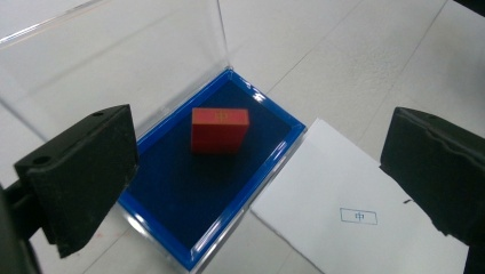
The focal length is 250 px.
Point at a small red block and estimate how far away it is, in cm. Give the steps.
Location: (221, 130)
Opposite edges: (191, 130), (247, 130)
Span in the image = 247 - 191 = 56 px
Real span ≈ 3.3 cm
Distance = focal length × real span / span in the image = 250 × 3.3 / 56 = 14.7 cm
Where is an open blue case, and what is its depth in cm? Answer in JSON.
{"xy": [173, 194], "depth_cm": 15.9}
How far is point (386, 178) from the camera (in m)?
0.210
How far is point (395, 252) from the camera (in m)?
0.182
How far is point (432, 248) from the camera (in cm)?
18.9
